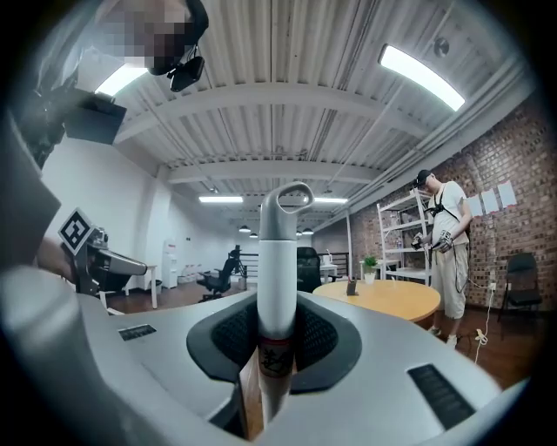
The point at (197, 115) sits 193 centimetres from the camera.
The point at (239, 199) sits 423 centimetres from the camera.
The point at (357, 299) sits 97 centimetres from the camera.
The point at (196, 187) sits 485 centimetres from the camera.
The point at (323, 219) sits 733 centimetres from the camera.
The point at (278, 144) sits 285 centimetres from the camera.
